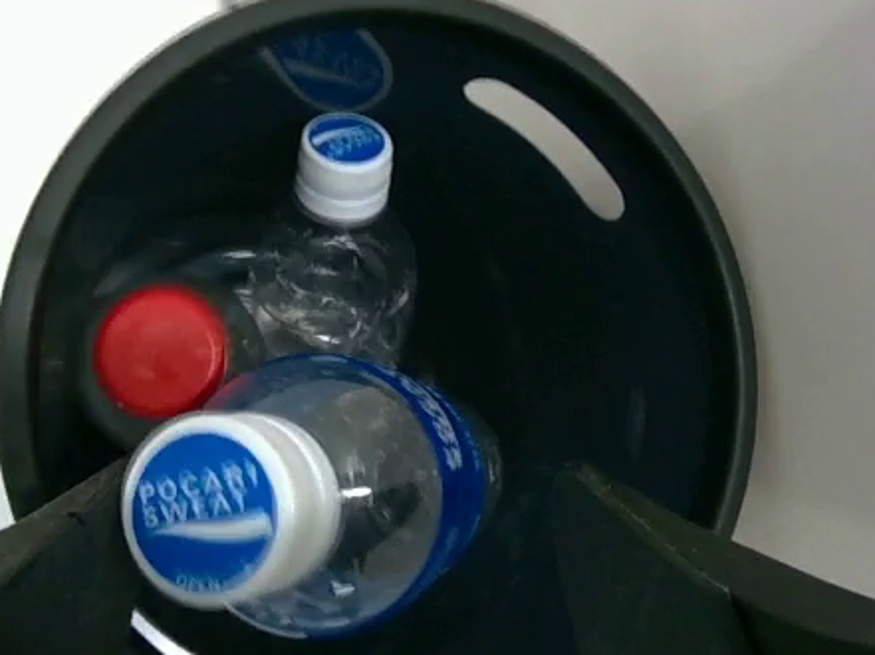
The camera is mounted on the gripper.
**Locate the bin with one point.**
x=669, y=237

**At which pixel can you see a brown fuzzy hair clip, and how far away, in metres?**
No brown fuzzy hair clip visible.

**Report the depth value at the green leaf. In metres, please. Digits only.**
Not visible.

